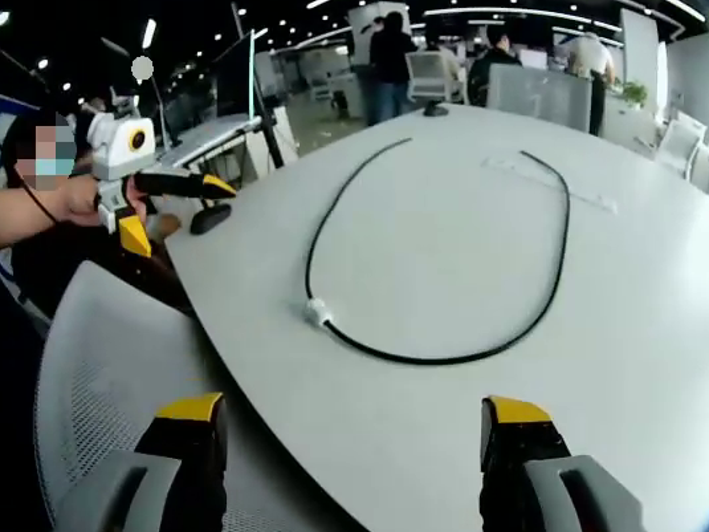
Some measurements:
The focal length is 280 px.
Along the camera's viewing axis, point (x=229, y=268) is 40 cm out.
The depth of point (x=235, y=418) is 23 cm.
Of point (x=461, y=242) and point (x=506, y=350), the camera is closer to point (x=506, y=350).
